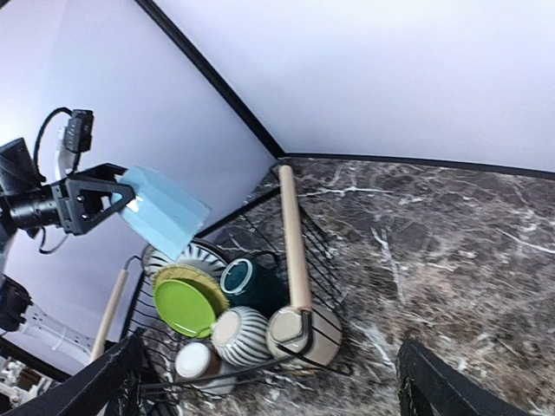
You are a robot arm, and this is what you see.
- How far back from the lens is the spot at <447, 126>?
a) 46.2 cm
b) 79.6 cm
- a
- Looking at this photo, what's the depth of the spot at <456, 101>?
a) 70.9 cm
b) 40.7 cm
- b
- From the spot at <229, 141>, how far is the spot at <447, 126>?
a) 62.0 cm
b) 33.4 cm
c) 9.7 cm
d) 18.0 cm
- a
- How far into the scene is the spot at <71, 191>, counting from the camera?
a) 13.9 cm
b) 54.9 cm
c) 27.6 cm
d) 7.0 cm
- c
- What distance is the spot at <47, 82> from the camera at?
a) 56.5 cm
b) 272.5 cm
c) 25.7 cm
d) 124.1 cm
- a
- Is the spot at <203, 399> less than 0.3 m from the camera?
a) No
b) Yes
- a
